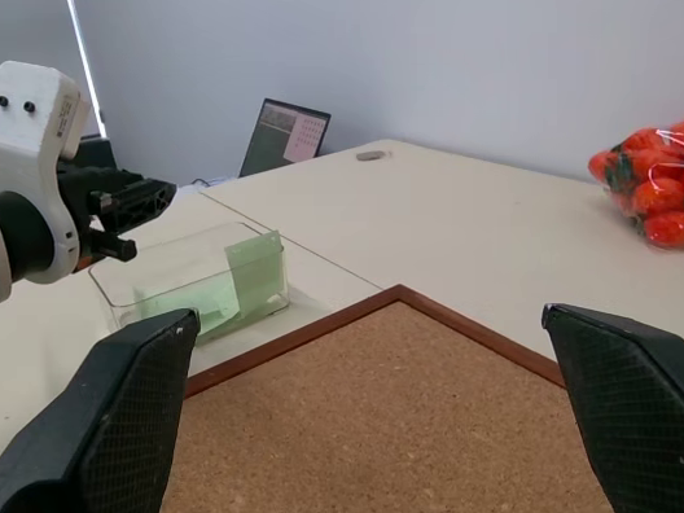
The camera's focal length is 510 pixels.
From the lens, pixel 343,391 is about thirteen inches away.
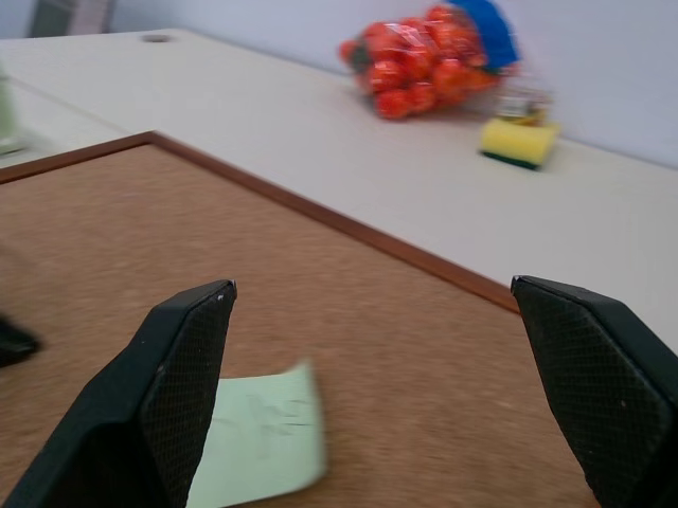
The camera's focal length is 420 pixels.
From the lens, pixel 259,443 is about six inches away.
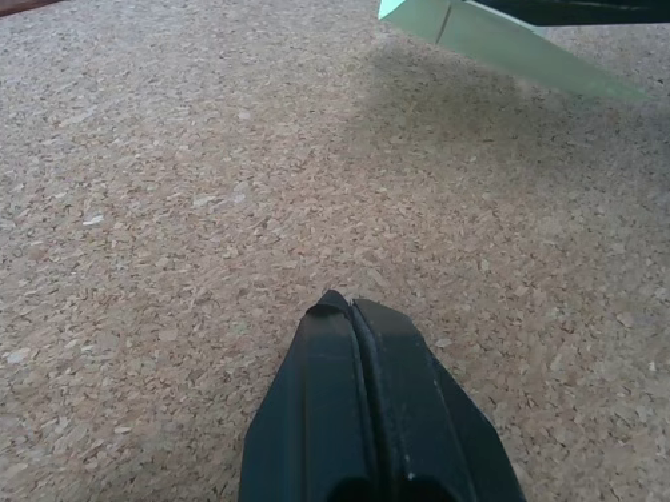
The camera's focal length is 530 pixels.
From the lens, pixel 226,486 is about three inches away.
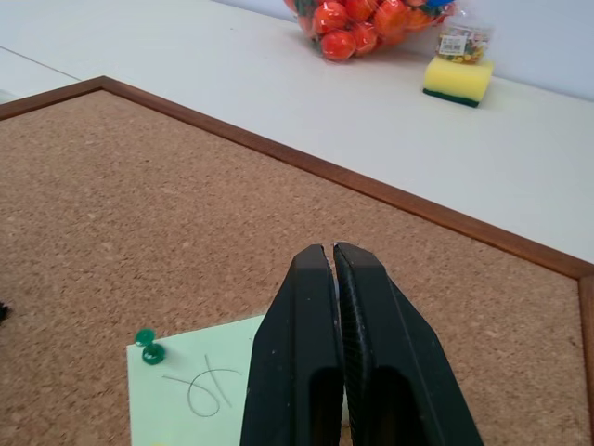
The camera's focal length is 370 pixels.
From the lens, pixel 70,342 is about five inches away.
